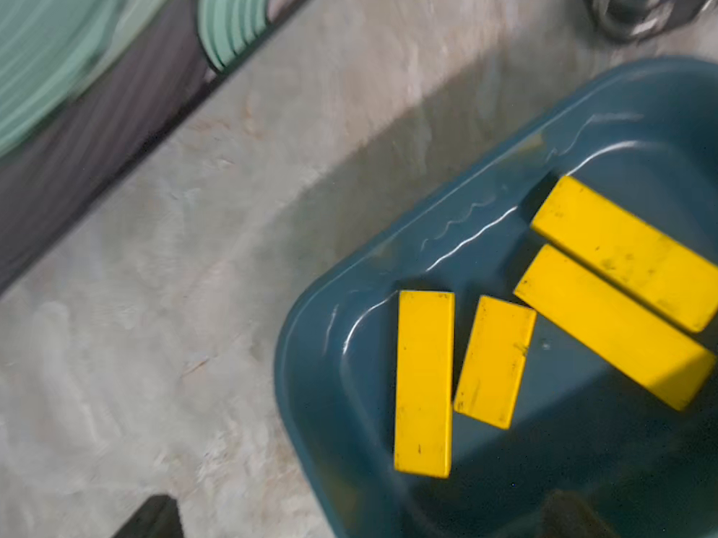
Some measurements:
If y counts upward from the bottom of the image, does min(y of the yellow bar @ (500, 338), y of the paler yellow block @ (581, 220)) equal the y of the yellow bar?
Yes
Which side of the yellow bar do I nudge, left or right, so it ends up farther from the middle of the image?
Left
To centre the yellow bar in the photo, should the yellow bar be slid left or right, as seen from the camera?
Left
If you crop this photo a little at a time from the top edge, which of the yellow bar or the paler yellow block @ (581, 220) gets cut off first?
The paler yellow block
